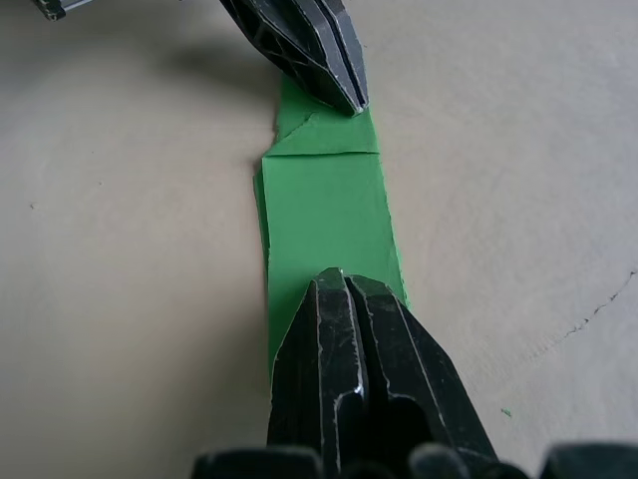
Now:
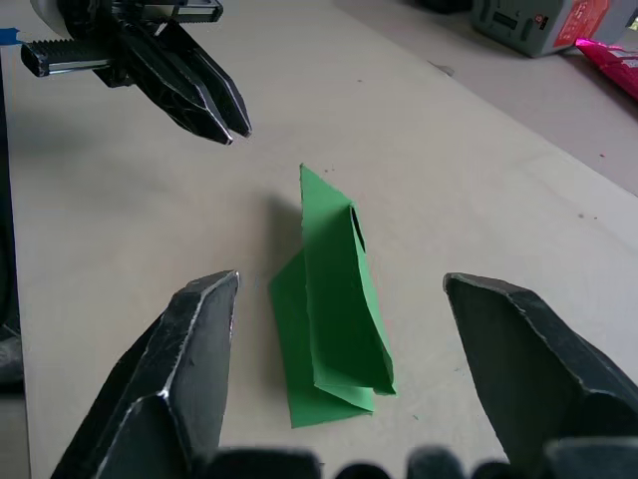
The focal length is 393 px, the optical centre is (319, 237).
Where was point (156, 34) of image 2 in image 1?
out of view
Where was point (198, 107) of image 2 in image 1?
moved
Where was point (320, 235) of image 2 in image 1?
moved
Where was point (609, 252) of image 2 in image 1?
out of view
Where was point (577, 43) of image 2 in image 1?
out of view
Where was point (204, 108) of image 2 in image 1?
moved
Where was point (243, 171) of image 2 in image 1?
out of view
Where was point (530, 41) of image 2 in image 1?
out of view
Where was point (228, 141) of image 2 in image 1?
moved
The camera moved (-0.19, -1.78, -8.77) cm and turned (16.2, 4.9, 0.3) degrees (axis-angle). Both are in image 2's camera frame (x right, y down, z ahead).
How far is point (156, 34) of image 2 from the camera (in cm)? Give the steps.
Match in image 1: out of view, so can't triangulate
Depth ≈ 20.5 cm
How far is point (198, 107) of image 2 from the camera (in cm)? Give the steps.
Match in image 1: it moved, so can't triangulate
Depth ≈ 19.2 cm
